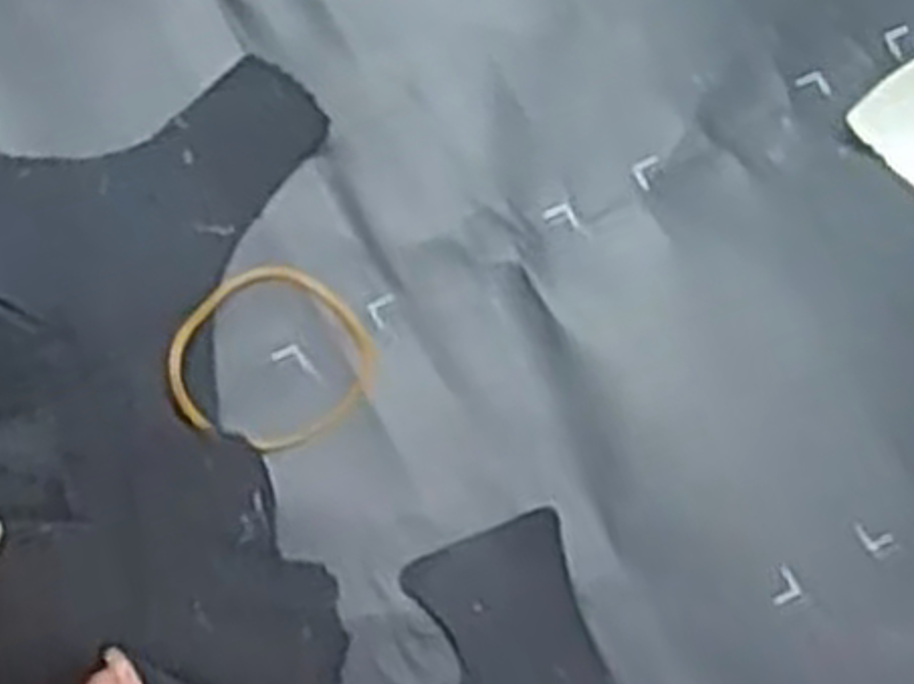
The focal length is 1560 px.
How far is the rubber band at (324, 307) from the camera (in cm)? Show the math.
Opposite edges: (164, 362), (373, 360)
Actual span ~ 4.6 cm
Span in the image = sqrt((373 - 164)**2 + (362 - 360)**2) = 209 px
Depth = focal length * actual span / span in the image = 1560 * 4.6 / 209 = 34.3 cm
